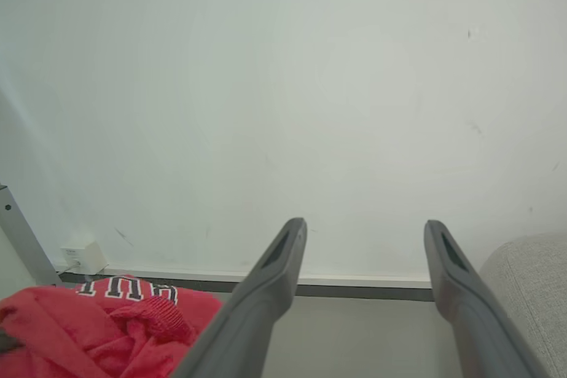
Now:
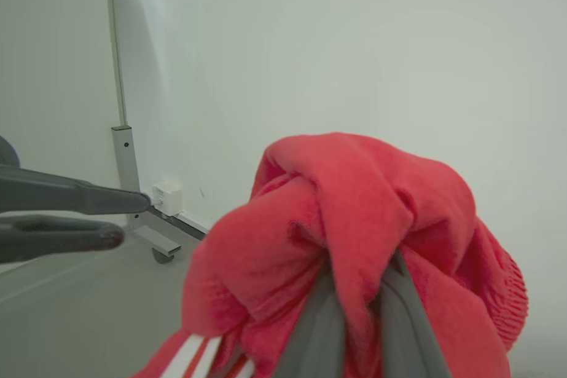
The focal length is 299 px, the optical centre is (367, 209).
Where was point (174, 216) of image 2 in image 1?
[100, 272]
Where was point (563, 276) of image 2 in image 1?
[497, 157]
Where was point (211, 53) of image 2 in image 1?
[68, 73]
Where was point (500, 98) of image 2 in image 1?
[382, 8]
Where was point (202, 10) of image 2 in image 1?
[41, 29]
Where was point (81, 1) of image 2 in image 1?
out of view
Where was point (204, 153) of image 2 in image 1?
[105, 188]
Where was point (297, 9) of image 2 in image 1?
out of view
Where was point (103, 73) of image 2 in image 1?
out of view
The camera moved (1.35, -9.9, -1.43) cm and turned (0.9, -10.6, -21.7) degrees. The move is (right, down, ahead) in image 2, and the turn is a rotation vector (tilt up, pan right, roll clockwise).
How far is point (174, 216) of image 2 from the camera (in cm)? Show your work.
In image 1: (100, 272)
Lens distortion: too large to triangulate
Depth ≈ 100.3 cm
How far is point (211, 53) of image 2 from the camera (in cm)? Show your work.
In image 1: (68, 73)
Lens distortion: too large to triangulate
Depth ≈ 75.3 cm
